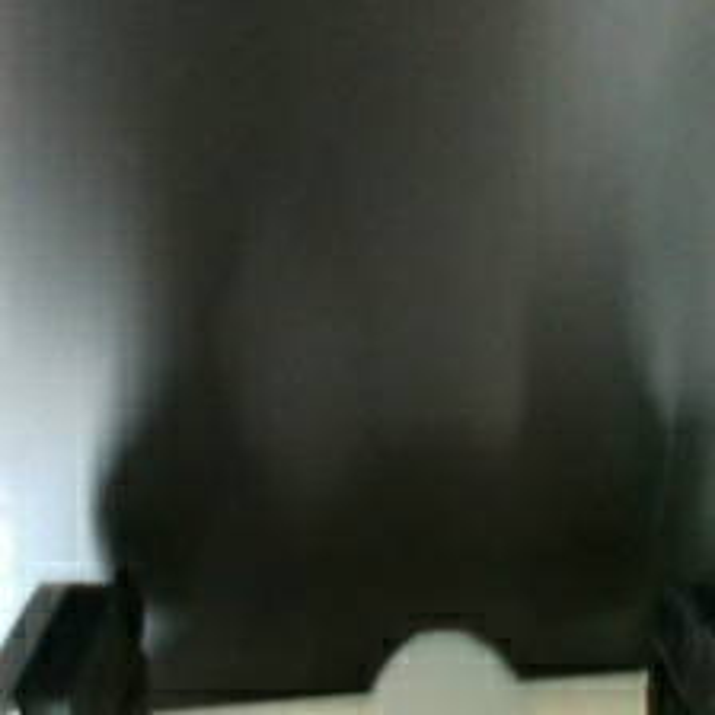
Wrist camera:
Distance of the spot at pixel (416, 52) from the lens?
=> Its depth is about 7.8cm.
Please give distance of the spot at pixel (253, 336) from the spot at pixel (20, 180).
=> They're about 3.9cm apart.
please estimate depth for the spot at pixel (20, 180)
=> Depth: 8.1cm.
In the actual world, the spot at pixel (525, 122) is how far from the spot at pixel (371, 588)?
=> My estimate is 5.7cm.
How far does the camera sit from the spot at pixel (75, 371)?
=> It's about 8.9cm away.
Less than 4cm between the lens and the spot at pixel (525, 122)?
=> no
